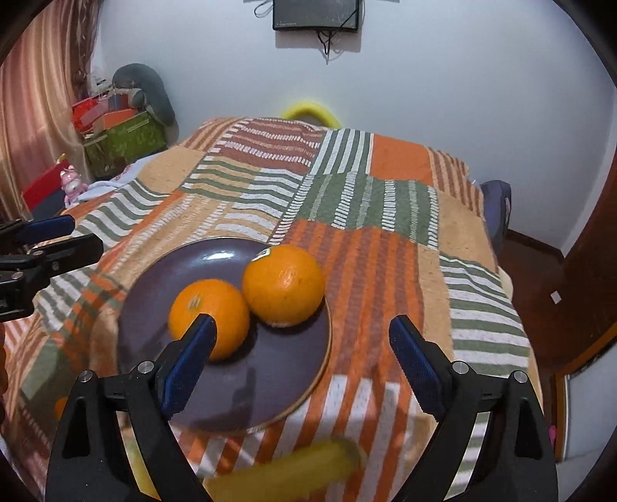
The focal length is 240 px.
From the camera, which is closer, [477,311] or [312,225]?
[477,311]

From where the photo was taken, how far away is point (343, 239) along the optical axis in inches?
11.15

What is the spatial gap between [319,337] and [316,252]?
0.111m

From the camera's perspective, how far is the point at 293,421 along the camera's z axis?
0.143m

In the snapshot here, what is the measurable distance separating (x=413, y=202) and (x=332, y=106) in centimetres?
98.2

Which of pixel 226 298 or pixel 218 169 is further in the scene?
pixel 218 169

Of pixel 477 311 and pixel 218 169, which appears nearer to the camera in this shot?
pixel 477 311

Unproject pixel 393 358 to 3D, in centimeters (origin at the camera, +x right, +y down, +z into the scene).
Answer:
(7.8, 8.6, 17.9)

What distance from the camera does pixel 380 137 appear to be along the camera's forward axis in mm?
437

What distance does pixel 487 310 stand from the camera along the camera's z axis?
205 mm

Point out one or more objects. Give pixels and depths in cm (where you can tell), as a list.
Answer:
- pink toy [73,184]
- banana [293,471]
- striped blanket [370,270]: 24.6 cm
- plate [162,270]: 21.7 cm

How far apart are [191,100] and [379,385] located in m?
1.600

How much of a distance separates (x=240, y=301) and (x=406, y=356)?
0.125m

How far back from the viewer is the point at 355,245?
0.266 metres

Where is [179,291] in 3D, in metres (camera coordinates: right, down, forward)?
(-0.121, 0.035, 0.213)

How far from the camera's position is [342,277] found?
240mm

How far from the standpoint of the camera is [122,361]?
14.3cm

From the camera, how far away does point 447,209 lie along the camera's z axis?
1.037 feet
